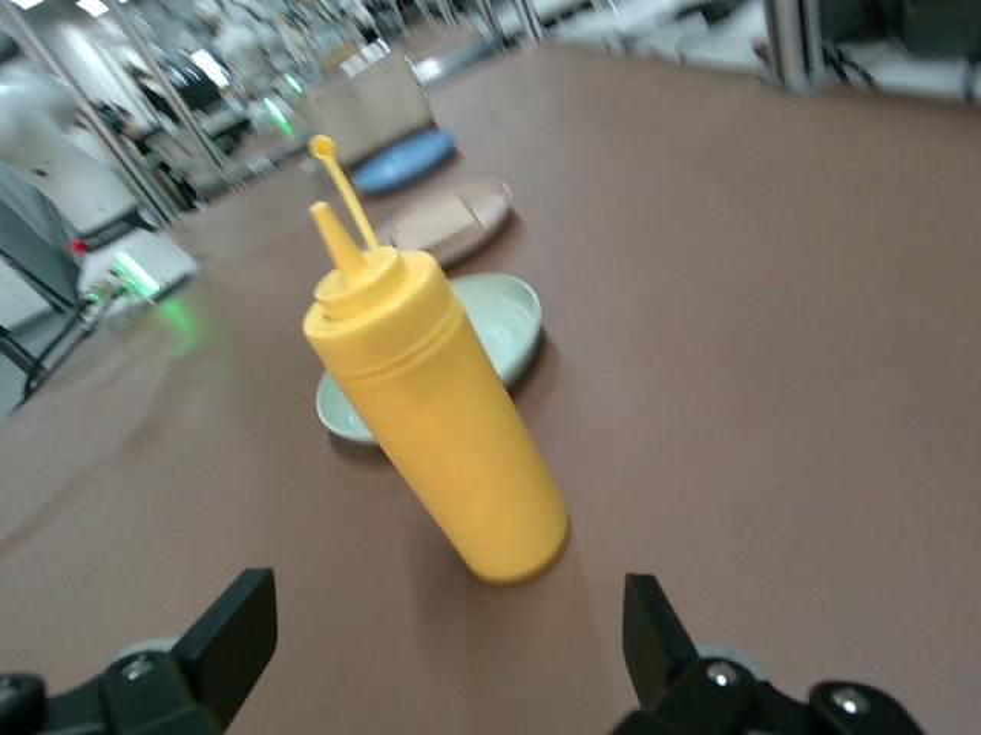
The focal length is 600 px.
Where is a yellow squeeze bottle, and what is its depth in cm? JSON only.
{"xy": [390, 329], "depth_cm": 20.2}
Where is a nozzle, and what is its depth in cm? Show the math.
Location: (342, 248)
Edges: (314, 206), (360, 275)
Apparent span = √((360 - 314)² + (275 - 206)²) = 83 px
Real span ≈ 2.9 cm
Distance from the camera = focal length × real span / apparent span = 600 × 2.9 / 83 = 21.0 cm
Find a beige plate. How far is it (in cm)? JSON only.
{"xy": [448, 225], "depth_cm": 69.6}
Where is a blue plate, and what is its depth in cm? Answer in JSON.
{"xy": [414, 156], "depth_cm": 102.0}
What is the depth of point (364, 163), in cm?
126.7
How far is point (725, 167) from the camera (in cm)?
57.0
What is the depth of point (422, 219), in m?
0.747
